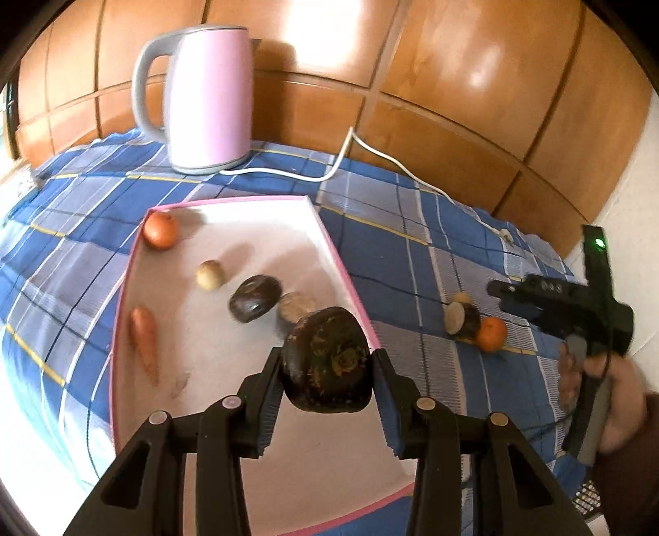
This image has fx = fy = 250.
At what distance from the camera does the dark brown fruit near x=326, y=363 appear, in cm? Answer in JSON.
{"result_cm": 9.6}
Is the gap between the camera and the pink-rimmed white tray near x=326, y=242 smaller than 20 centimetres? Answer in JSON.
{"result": false}
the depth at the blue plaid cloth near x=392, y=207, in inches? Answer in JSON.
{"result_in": 15.5}
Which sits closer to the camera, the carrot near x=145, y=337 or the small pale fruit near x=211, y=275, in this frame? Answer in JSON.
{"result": "carrot"}
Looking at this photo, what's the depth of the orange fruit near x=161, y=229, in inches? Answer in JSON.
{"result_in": 8.1}
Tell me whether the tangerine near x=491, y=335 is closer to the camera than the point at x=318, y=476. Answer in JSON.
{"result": false}
